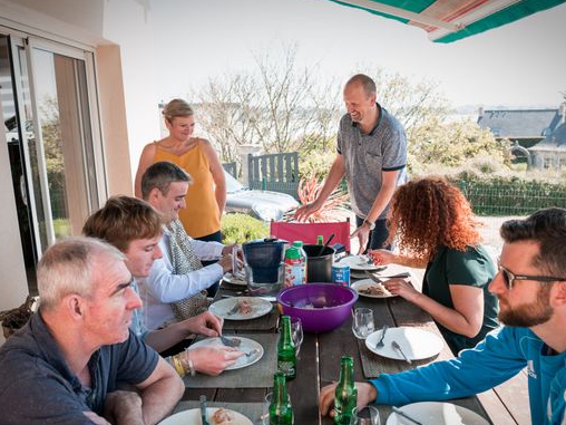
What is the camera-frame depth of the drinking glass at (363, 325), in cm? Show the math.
Edge pixels: (363, 307), (363, 339)
True size parallel to the image plane ~ 12.4 cm
Size in pixels = 339 - 307 = 32 px
Focal length ~ 490 px
Depth = focal length * true size / size in pixels = 490 * 12.4 / 32 = 189.9 cm
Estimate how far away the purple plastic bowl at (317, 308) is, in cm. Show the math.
Edge pixels: (277, 299), (357, 299)
True size parallel to the image plane ~ 33.8 cm
Size in pixels = 357 - 277 = 80 px
Depth = focal length * true size / size in pixels = 490 * 33.8 / 80 = 207.0 cm
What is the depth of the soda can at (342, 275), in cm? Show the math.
Edge pixels: (345, 265), (345, 286)
True size parallel to the image plane ~ 10.0 cm
Size in pixels = 286 - 265 = 21 px
Depth = focal length * true size / size in pixels = 490 * 10.0 / 21 = 233.3 cm
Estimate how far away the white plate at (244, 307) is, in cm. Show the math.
Edge pixels: (208, 308), (272, 308)
True size parallel to the image plane ~ 29.5 cm
Size in pixels = 272 - 208 = 64 px
Depth = focal length * true size / size in pixels = 490 * 29.5 / 64 = 225.9 cm
